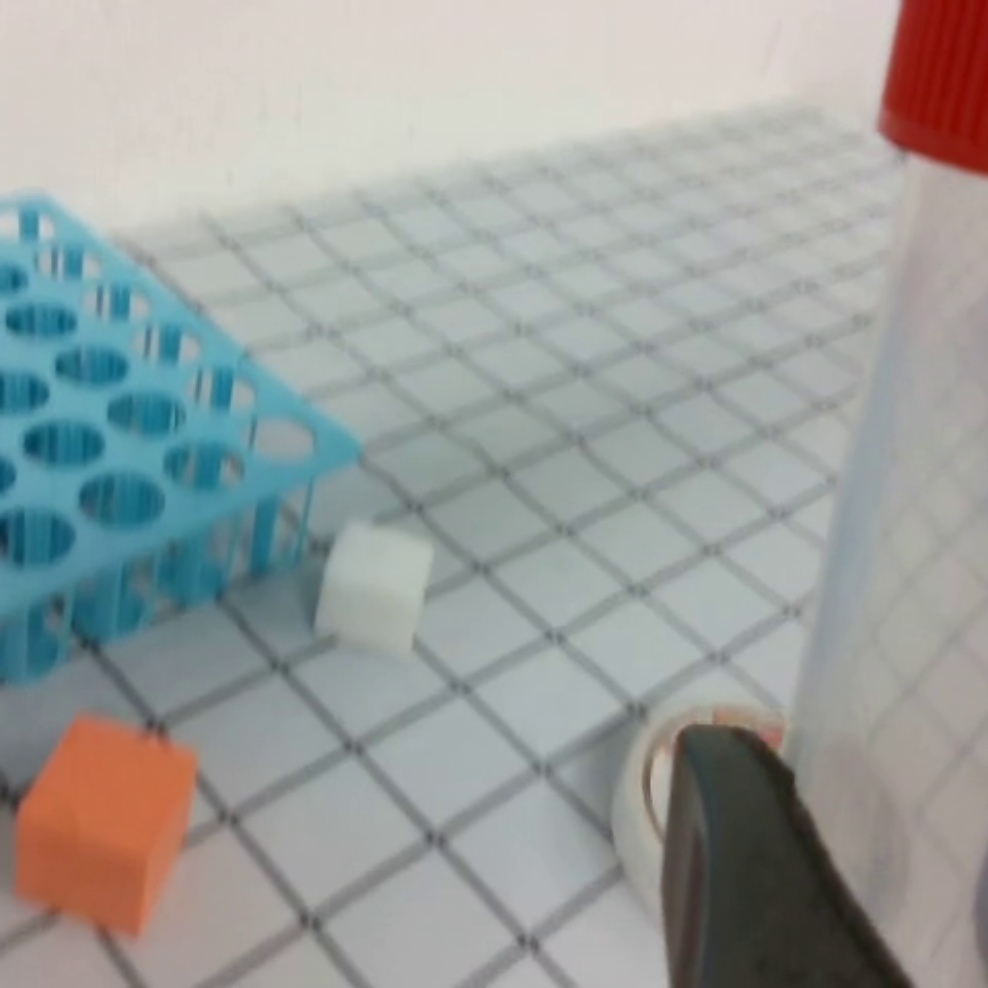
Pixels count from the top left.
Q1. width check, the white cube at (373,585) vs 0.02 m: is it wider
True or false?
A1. True.

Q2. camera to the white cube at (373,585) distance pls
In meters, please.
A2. 0.425 m.

